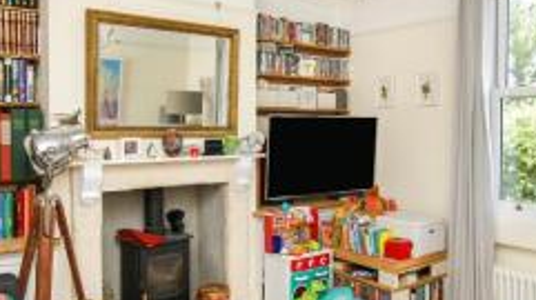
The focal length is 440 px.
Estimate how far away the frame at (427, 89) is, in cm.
364.0
